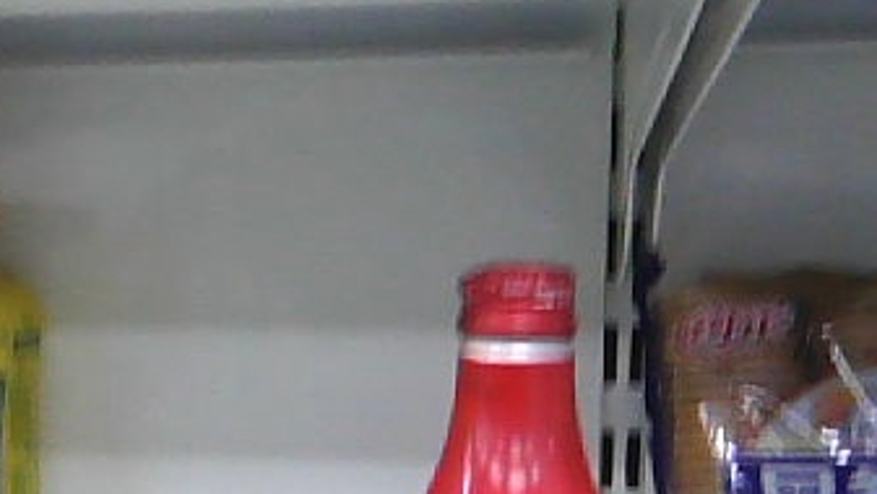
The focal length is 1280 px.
Tip to tip, the red cap at (513, 300) measures about 2.6 centimeters.
The depth at the red cap at (513, 300) is 29.9 centimeters.
The width of the red cap at (513, 300) is 1.7 centimeters.
